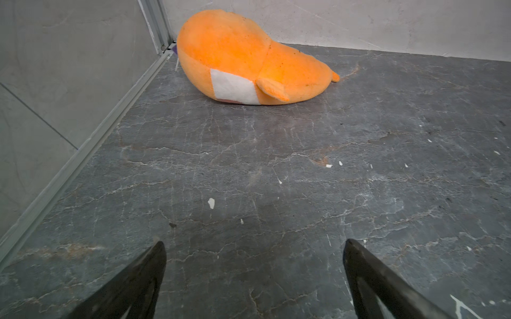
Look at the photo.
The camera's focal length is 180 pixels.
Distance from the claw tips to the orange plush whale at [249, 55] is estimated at 18.1 centimetres.
